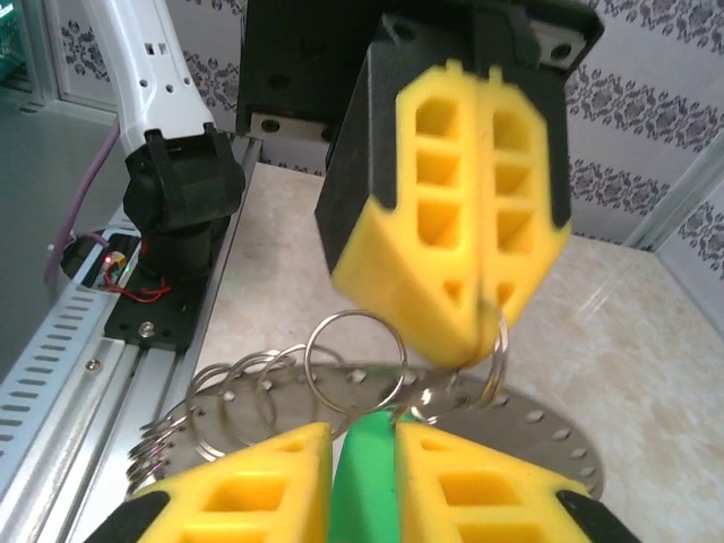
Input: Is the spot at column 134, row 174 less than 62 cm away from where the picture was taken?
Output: Yes.
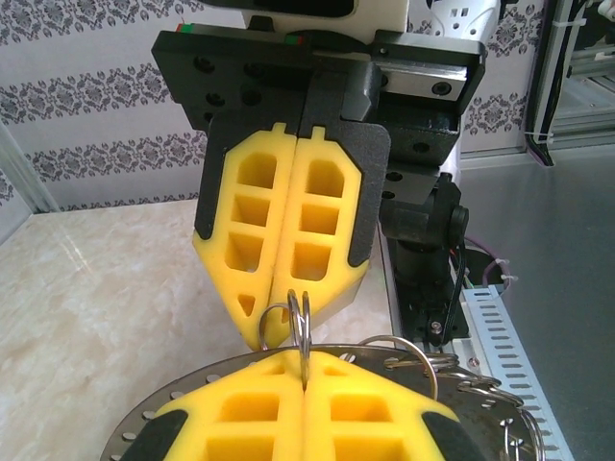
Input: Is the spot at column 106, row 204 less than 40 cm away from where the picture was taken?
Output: No.
